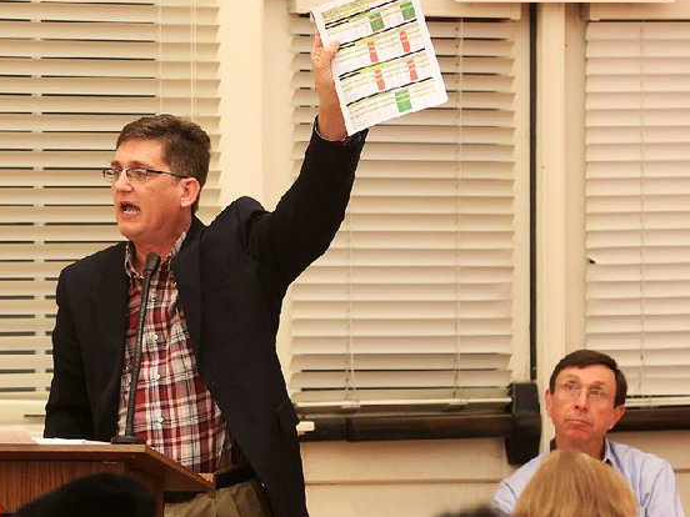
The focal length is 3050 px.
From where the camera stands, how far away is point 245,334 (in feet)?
22.3

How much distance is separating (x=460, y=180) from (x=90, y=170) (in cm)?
140

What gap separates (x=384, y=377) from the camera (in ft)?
34.4

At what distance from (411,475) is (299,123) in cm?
126

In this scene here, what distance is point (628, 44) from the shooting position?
10.7 m

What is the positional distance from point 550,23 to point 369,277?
1.08 m

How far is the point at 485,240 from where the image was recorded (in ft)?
34.7

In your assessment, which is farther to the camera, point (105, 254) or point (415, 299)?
point (415, 299)

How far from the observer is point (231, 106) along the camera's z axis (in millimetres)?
9898

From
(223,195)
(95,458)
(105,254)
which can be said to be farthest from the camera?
(223,195)

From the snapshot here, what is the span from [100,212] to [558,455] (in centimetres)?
414

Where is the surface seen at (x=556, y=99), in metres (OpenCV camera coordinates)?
(0.73, -0.55, 10.54)

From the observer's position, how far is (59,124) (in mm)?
9864

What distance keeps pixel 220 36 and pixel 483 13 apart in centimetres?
104

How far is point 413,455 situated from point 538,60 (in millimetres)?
1438

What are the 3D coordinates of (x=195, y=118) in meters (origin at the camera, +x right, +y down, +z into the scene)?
(-0.49, -0.46, 9.90)

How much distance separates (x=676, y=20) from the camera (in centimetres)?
1073

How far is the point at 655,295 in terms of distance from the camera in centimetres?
1069

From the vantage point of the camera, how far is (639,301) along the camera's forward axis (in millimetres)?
10691

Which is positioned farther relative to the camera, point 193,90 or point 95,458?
point 193,90

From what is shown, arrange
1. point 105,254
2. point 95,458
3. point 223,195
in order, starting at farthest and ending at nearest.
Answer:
point 223,195
point 105,254
point 95,458

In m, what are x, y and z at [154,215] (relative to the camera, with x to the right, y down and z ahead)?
(-0.44, -0.10, 6.99)

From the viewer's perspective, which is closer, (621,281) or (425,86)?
(425,86)
